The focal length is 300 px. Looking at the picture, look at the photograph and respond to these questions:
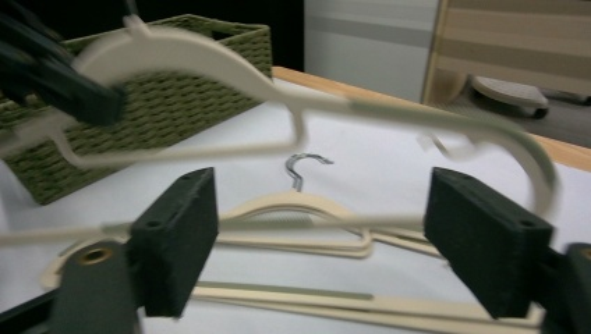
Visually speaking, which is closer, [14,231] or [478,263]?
[478,263]

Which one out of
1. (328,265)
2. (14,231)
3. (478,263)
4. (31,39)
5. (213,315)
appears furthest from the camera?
(14,231)

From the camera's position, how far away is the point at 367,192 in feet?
1.09

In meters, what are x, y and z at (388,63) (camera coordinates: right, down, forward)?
(0.462, -0.512, 1.496)

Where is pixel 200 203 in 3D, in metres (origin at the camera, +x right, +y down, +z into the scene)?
(-0.027, 0.010, 0.085)

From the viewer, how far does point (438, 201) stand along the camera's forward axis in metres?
0.09

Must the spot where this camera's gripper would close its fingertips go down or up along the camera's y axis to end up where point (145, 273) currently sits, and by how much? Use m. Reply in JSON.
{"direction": "down", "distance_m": 0.018}

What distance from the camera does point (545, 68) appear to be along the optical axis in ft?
3.74

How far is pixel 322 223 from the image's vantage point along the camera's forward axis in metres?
0.29

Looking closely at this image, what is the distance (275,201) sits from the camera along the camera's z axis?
32.3cm

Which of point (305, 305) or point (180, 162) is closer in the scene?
point (305, 305)

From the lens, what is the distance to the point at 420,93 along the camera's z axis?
1.48 meters

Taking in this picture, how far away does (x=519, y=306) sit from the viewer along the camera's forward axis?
2.77 inches

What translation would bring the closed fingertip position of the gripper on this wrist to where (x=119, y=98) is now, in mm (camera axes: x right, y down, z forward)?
(-107, -45, 56)

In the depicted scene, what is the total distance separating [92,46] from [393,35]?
4.172 ft

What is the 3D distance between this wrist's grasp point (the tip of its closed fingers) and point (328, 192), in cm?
22.7

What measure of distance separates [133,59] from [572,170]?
1.442ft

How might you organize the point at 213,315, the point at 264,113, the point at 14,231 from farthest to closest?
the point at 264,113
the point at 14,231
the point at 213,315

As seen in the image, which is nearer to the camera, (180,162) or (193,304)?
(193,304)

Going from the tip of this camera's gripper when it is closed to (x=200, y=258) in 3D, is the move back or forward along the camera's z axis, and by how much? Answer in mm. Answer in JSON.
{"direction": "back", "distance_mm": 27}

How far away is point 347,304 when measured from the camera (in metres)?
0.23

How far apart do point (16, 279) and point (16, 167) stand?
12.2cm

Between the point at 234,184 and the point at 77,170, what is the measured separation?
0.19 metres

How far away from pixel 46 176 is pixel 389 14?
1.44m

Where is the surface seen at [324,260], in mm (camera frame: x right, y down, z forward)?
(25, 82, 264)

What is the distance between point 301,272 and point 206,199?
187mm

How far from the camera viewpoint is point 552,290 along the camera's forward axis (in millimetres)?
63
